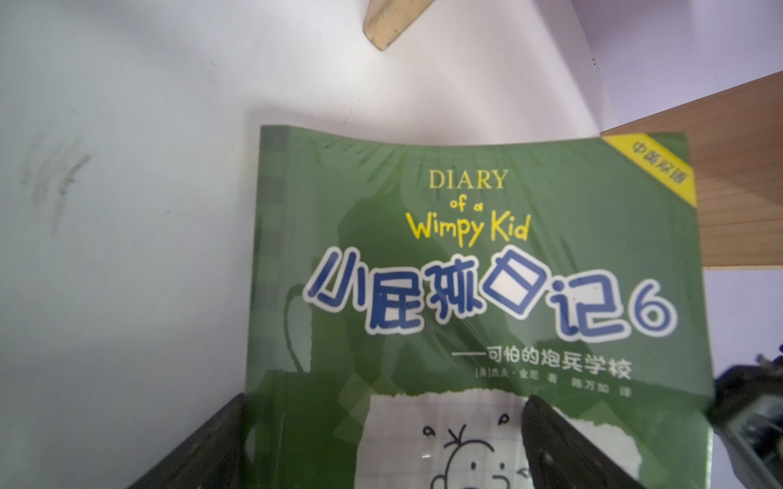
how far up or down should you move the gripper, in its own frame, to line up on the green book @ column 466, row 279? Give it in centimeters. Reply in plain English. Moving 3.6 cm up aligns it.
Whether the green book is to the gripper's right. yes
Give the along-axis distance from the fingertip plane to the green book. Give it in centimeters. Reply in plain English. The green book is 2.0 cm ahead.
